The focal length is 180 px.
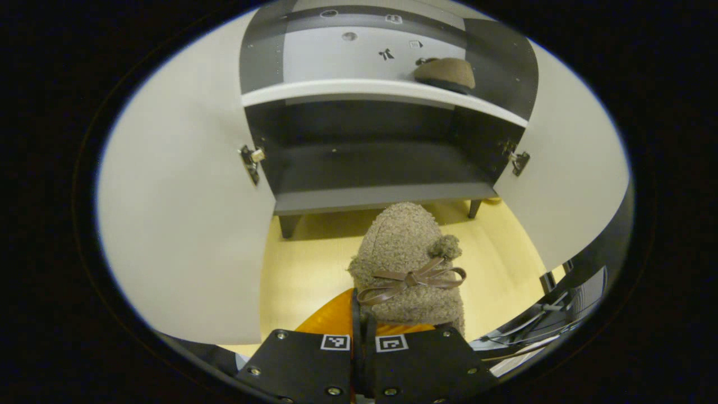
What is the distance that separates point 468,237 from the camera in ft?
1.453

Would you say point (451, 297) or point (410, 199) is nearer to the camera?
point (451, 297)

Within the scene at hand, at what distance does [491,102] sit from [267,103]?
1.696 ft

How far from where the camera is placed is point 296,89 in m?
0.182

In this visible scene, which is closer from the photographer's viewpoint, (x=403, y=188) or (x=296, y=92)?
(x=296, y=92)

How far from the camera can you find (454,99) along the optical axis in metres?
0.211

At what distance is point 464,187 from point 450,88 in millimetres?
261

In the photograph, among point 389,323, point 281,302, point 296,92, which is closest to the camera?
point 389,323

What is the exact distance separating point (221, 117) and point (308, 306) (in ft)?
1.278

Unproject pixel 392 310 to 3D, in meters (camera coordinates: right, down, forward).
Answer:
(0.020, 0.075, 0.092)

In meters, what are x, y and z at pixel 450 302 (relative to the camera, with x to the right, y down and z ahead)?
(0.061, 0.075, 0.092)

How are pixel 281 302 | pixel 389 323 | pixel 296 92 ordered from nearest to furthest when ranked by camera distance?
1. pixel 389 323
2. pixel 296 92
3. pixel 281 302

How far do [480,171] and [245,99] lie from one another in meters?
0.579

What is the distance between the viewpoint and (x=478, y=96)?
0.315 m

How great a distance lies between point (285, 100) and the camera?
1.256 feet

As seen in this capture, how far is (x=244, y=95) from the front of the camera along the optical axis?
0.535 feet

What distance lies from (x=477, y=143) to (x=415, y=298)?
517 mm

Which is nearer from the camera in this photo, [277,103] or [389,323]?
[389,323]

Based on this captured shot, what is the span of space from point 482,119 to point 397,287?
51.5cm

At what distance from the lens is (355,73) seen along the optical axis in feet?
1.203

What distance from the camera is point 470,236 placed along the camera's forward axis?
0.444 m

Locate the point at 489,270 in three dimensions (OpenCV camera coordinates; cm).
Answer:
(34.6, 20.1, 35.6)

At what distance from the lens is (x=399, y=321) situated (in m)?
0.085
